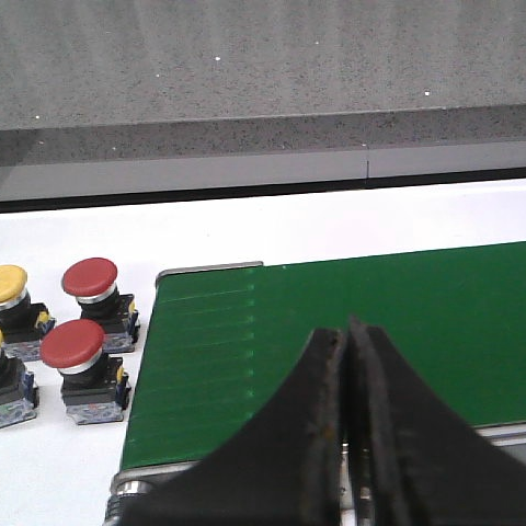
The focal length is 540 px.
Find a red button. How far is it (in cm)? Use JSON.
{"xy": [91, 276], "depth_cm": 38.9}
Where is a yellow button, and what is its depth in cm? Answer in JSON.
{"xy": [8, 276], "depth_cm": 39.0}
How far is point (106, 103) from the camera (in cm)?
55.2
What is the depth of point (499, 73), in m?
0.593
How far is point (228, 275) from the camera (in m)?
0.396
